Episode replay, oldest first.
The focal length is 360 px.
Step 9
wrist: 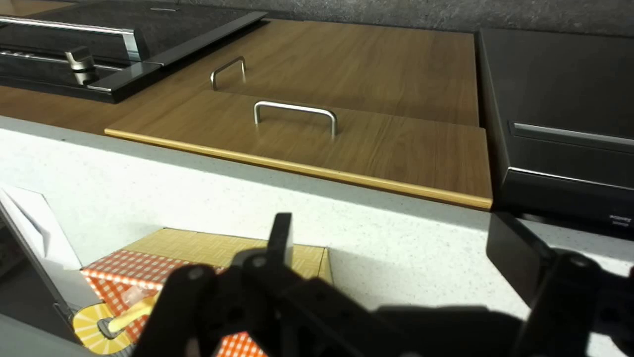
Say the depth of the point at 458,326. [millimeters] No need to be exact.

90

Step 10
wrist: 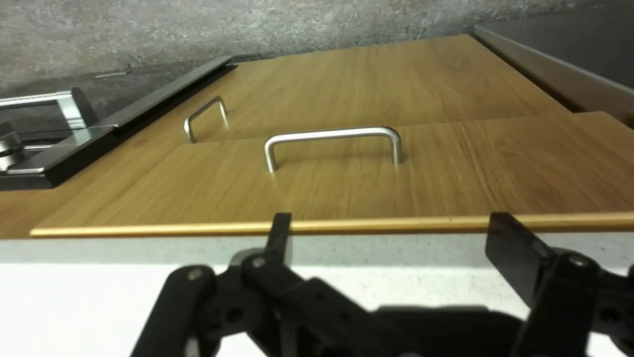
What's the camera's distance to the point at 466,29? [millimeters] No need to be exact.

902

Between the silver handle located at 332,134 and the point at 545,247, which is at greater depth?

silver handle located at 332,134

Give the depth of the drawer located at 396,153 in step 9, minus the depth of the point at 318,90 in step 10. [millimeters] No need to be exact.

-197

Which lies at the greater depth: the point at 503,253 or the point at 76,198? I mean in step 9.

point at 76,198

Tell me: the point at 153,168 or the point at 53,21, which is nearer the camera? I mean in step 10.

point at 153,168

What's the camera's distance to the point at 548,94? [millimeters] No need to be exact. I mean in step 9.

501

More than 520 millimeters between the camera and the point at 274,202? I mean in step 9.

No

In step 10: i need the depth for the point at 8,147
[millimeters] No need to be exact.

437

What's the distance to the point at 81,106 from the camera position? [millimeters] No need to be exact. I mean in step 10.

507

